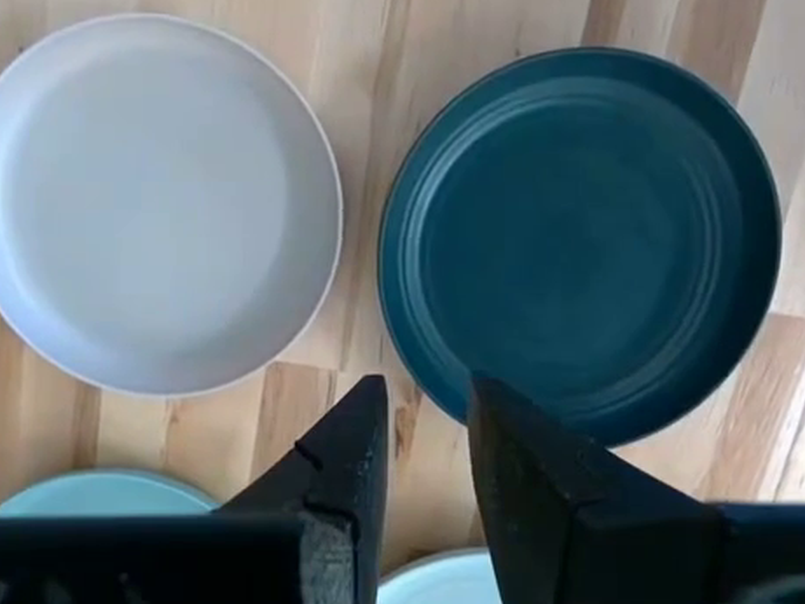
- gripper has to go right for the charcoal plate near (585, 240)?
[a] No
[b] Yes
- b
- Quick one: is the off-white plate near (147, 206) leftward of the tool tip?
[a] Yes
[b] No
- a
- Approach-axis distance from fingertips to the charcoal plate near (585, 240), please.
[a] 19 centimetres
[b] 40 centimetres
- a
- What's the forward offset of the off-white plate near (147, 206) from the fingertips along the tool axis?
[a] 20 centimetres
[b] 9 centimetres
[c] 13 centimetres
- a
